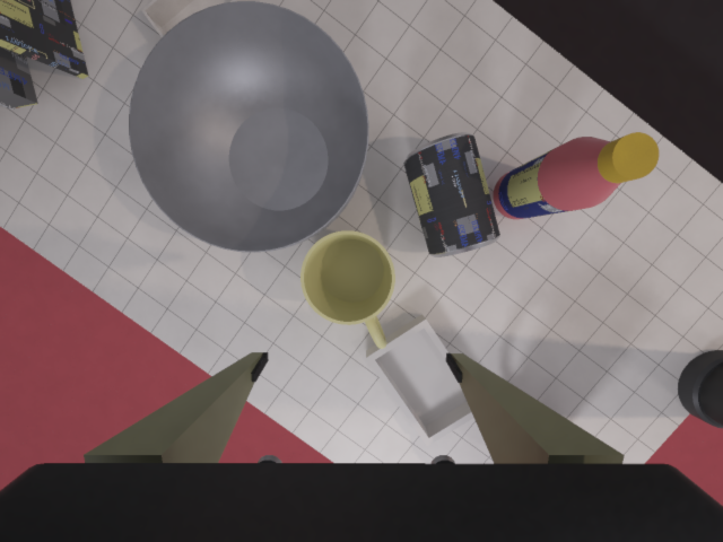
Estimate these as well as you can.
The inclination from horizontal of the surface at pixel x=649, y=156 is 0 deg.
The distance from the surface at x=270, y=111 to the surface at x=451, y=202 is 23.4 cm.
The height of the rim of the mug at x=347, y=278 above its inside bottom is 7.6 cm.
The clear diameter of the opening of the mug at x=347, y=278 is 8.2 cm.
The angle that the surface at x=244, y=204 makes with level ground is 37 deg.
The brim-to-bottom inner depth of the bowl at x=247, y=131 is 8.9 cm.
